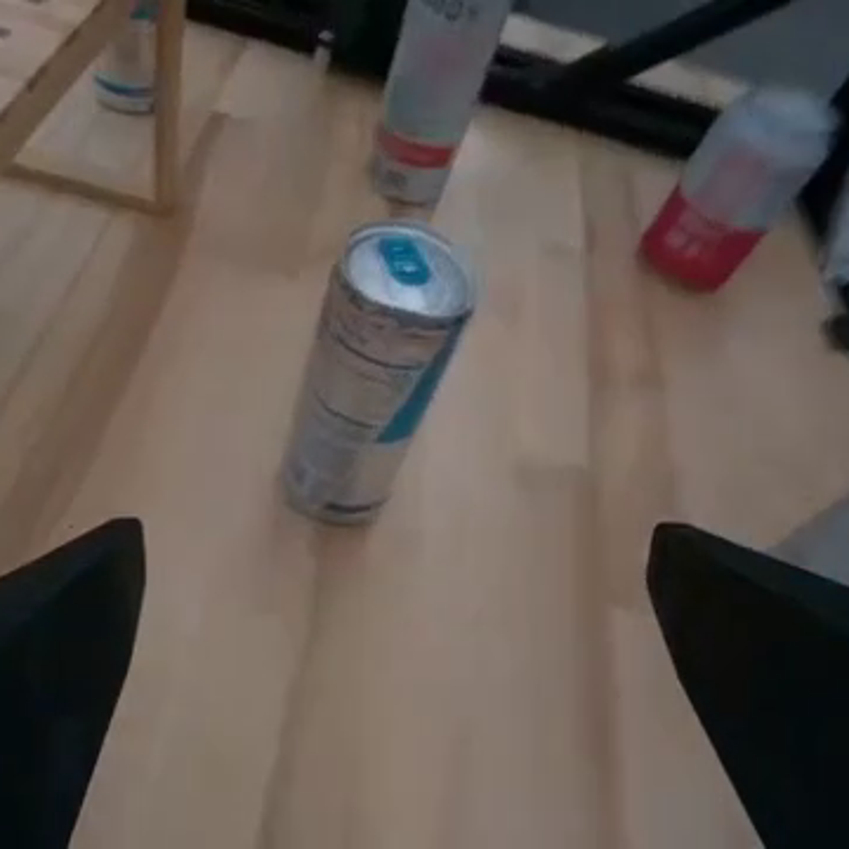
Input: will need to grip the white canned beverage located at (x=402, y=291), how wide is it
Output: approximately 4.8 centimeters
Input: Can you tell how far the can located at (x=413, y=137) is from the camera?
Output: approximately 47.6 centimeters
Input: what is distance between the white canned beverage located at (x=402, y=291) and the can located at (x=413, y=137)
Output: approximately 25.9 centimeters
